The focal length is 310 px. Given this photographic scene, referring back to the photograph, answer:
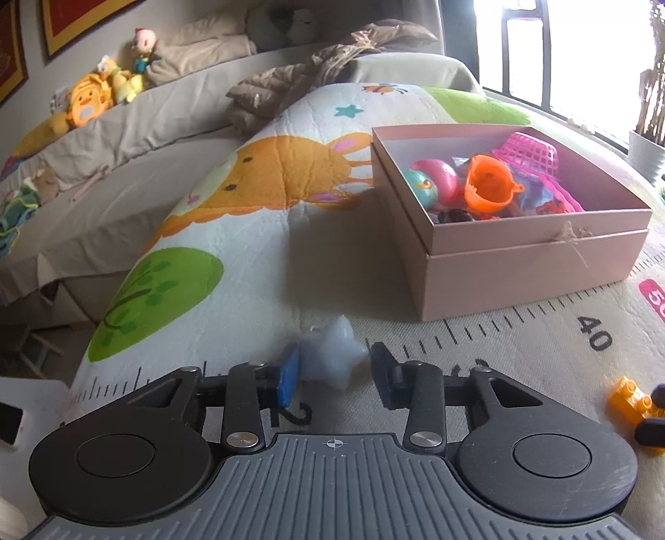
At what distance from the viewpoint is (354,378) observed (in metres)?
0.16

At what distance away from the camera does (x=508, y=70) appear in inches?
92.67

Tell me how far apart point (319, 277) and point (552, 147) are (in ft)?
0.84

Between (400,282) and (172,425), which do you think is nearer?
(172,425)

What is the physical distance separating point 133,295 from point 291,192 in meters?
0.21

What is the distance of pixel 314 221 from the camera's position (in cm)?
29.1

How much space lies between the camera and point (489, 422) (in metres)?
0.06

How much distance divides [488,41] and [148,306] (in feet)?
12.89

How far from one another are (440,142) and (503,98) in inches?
127.82

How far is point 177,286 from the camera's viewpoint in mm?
237

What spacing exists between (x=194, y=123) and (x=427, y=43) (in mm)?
918

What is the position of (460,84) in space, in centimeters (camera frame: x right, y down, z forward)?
(28.1, -41.9, 55.3)

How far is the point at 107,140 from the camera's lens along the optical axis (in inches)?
40.82

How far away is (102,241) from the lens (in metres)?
0.69

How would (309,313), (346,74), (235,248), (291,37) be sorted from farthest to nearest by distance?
(291,37)
(346,74)
(235,248)
(309,313)

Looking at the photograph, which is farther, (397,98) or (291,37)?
(291,37)

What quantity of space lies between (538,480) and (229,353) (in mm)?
175

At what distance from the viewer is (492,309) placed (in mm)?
180

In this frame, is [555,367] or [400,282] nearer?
[555,367]

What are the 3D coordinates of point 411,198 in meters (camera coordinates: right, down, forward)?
(0.045, -0.044, 0.173)

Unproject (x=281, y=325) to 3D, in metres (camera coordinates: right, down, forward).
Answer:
(-0.034, 0.033, 0.197)

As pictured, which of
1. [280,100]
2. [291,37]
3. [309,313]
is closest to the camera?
[309,313]

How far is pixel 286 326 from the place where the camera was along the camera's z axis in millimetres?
197
